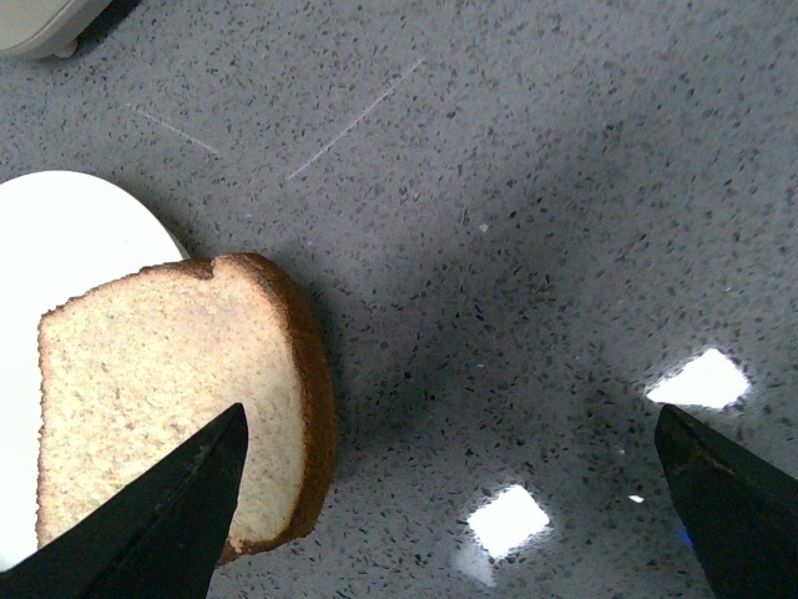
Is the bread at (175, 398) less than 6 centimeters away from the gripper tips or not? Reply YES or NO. NO
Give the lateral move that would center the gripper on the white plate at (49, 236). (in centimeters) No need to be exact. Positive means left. +16
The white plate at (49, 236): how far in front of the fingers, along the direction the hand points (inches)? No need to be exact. 5
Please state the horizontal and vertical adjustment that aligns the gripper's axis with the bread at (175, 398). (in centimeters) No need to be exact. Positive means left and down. [+8, +4]
